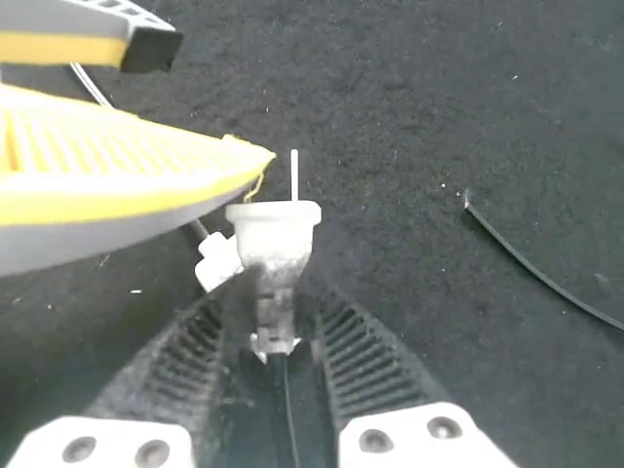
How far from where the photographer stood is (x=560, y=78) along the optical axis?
25.6 centimetres

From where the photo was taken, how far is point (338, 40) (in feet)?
0.780

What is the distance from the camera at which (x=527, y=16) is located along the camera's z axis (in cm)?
26.5

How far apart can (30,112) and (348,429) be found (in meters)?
0.076

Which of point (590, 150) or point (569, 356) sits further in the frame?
point (590, 150)

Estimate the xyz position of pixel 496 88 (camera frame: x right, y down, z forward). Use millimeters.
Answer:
(105, -77, 246)

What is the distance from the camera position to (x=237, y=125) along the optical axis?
21.4 centimetres

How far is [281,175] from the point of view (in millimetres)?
210

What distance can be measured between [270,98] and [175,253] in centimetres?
9.0

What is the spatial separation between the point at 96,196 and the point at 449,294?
0.172m

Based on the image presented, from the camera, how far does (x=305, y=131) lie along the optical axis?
0.719 feet

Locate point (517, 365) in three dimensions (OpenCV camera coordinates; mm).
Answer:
(95, 62, 201)

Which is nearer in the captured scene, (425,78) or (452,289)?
(452,289)

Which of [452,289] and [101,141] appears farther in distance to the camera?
[452,289]

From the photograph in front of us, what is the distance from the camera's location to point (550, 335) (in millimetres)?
207

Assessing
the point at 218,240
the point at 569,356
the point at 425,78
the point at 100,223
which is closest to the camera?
the point at 100,223

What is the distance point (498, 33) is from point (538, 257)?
132 millimetres

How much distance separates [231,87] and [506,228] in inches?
6.06

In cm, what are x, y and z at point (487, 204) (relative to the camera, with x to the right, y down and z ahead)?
(9.1, -1.2, 22.5)

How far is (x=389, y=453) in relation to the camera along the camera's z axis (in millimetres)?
73

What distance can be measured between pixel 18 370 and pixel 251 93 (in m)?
0.156

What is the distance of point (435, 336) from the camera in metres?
0.199

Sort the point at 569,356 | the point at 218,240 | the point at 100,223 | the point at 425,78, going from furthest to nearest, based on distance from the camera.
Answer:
the point at 425,78, the point at 569,356, the point at 218,240, the point at 100,223
